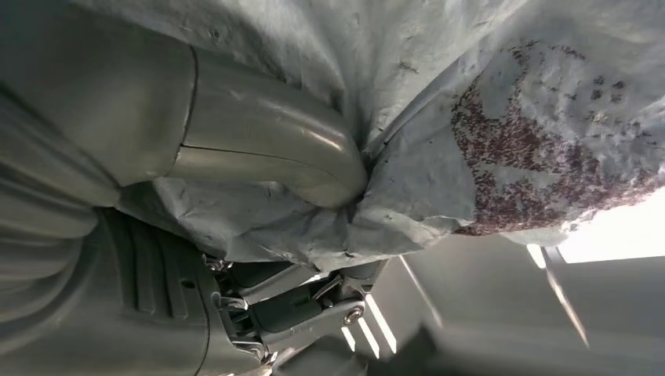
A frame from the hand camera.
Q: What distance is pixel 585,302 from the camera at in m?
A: 1.82 m
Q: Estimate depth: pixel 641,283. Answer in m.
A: 1.61 m
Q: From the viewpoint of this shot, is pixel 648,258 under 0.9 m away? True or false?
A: false
